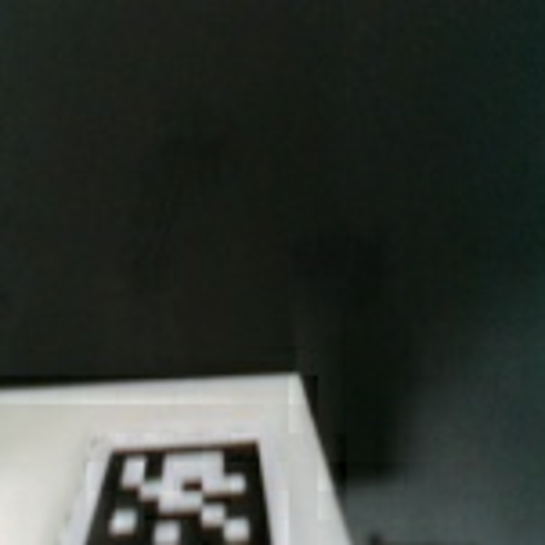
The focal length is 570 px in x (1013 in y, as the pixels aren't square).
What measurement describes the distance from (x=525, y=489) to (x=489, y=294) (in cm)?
2.2

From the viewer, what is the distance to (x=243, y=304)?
9.6cm

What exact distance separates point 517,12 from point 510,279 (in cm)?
2.5

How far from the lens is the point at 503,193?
99 millimetres

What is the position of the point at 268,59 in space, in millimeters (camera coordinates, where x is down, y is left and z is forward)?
(-19, 1, 92)

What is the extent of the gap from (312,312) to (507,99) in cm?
3.8

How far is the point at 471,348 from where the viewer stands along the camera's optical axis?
0.102 meters

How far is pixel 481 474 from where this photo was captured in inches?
4.12

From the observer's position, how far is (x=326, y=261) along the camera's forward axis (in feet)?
0.318

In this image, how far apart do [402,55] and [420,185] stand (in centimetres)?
1.3

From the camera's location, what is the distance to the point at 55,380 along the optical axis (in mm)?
94

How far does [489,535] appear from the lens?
0.349 ft

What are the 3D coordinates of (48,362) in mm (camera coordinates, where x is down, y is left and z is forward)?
(9, 38, 94)

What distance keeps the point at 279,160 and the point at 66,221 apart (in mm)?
35

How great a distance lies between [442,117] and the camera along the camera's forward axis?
96 mm

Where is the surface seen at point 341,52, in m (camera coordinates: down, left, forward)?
(-0.020, -0.011, 0.093)

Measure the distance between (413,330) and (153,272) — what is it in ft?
0.147

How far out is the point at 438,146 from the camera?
9.7cm
